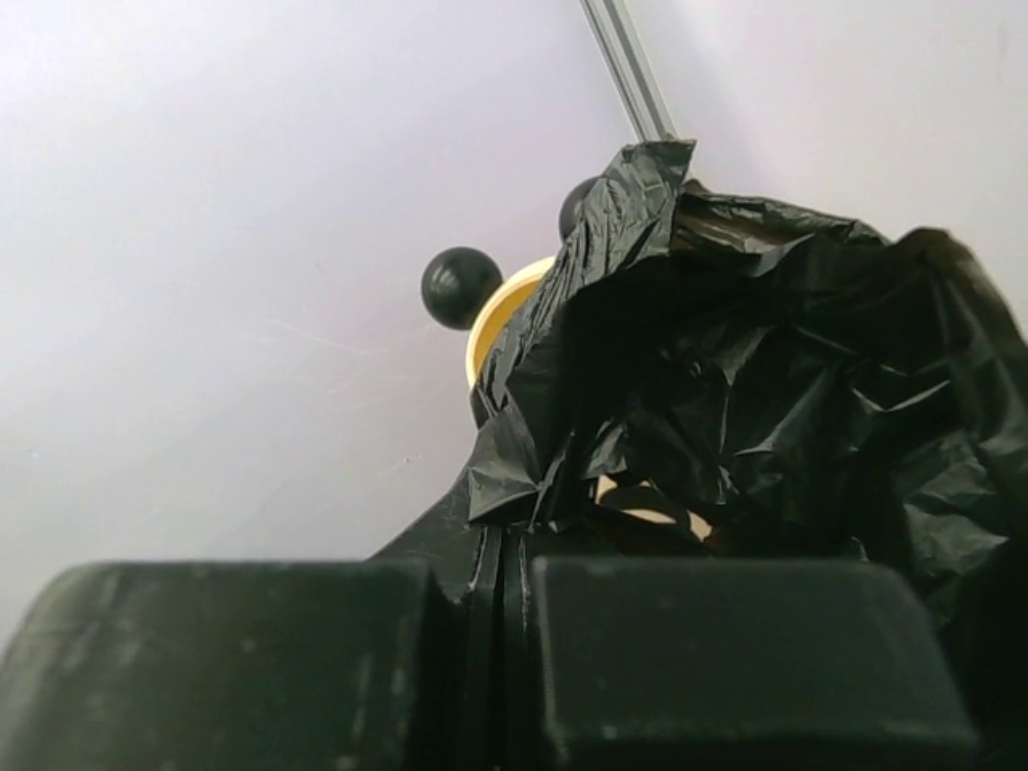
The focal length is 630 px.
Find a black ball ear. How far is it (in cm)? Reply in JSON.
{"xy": [461, 277], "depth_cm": 53.8}
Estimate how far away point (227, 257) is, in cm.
63.4
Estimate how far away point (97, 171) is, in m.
0.580
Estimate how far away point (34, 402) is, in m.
0.636
